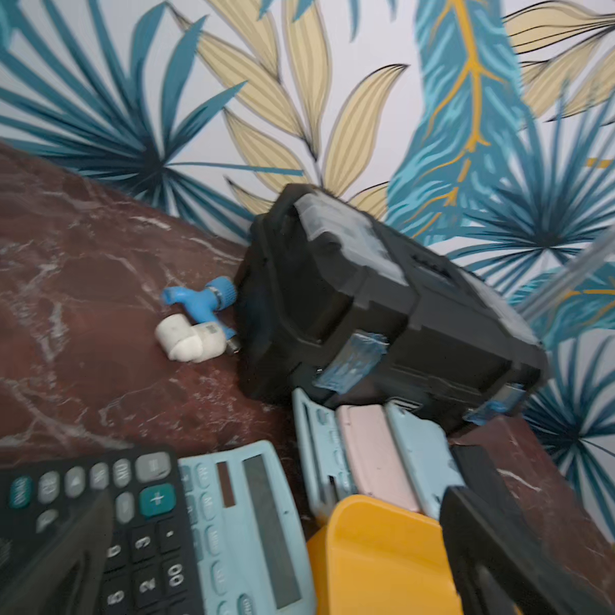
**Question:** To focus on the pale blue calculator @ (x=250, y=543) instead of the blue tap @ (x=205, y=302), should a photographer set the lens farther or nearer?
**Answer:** nearer

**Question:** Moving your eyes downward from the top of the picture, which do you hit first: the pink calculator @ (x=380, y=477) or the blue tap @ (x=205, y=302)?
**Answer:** the blue tap

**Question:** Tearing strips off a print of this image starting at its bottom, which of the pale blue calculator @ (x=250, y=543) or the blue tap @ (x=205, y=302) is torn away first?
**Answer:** the pale blue calculator

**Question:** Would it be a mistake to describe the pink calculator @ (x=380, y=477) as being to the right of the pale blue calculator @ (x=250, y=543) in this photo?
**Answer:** no

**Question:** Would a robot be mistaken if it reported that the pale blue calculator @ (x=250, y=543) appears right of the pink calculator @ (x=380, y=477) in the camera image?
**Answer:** yes

